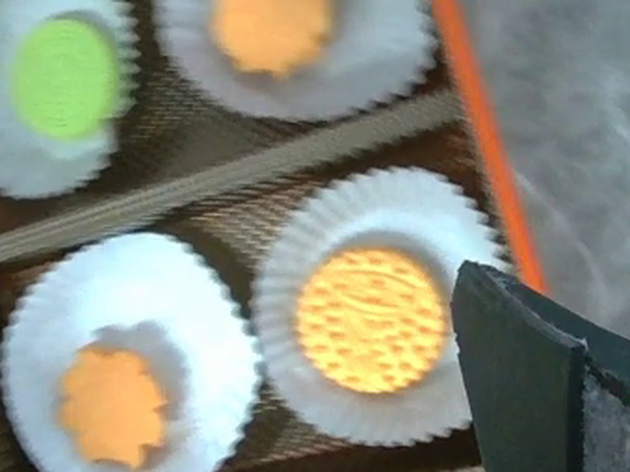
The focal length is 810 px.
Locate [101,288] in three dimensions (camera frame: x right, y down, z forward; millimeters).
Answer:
(-77, 19, 286)

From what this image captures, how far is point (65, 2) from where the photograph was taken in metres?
0.283

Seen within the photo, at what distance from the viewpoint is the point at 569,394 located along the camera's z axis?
9.9cm

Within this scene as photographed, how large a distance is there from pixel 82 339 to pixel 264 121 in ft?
0.339

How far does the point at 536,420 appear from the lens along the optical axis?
4.39 inches

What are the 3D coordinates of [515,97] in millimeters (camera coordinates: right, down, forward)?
(65, -46, 268)

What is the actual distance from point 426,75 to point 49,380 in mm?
172

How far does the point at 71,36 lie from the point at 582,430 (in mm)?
242

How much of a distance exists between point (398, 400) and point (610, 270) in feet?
0.261

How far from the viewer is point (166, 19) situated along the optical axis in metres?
0.269

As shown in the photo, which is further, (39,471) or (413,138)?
(39,471)

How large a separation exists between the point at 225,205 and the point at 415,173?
67 millimetres

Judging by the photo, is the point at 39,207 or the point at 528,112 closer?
the point at 528,112

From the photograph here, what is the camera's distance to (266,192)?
0.278 m

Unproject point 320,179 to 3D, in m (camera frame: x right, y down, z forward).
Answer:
(0.001, -0.019, 0.273)

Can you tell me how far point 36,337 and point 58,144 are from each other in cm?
7.1

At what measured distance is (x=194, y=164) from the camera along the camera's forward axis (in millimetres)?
285

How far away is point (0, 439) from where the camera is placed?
0.926 ft

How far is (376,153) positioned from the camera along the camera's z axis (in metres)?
0.266

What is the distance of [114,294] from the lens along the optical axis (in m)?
0.287
